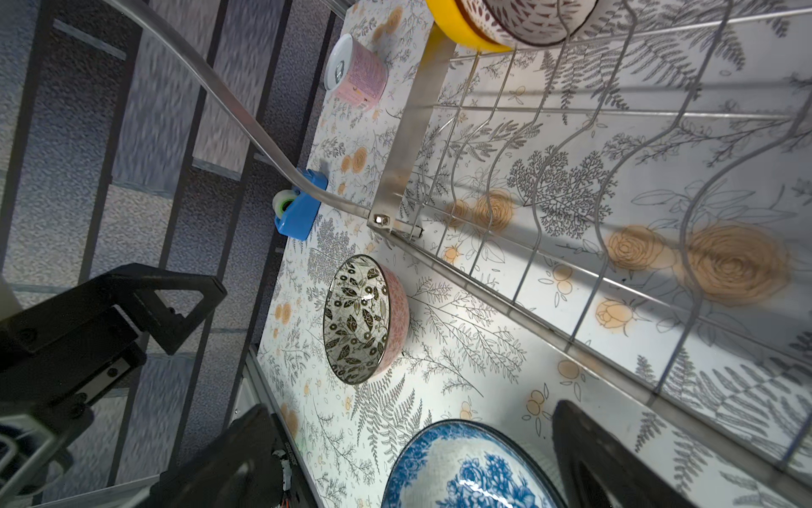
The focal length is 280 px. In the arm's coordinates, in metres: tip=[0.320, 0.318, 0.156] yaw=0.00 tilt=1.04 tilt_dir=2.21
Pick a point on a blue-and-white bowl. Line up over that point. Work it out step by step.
Blue-and-white bowl: at (470, 467)
Spot straight below the gripper: (563, 385)
Gap right in the image ~ -0.054 m
Gap up in the image ~ -0.049 m
Image right, in the arm's axes = (cos(yaw), sin(yaw)) = (cos(0.00), sin(0.00)) = (1.000, 0.000)
Image up, in the arm's axes = (-sin(yaw), cos(yaw)) = (0.000, 1.000)
Move = gap right * image right + gap up * image up = -0.054 * (1.000, 0.000) + (-0.049) * (0.000, 1.000) = (-0.054, -0.049) m
Goal = tip + move = (0.320, 0.318) + (-0.054, -0.049) = (0.266, 0.269) m
Length of the move = sqrt((-0.054)**2 + (-0.049)**2) = 0.073 m
Lined up before moving (within 0.02 m)? 0.073 >= 0.02, so no
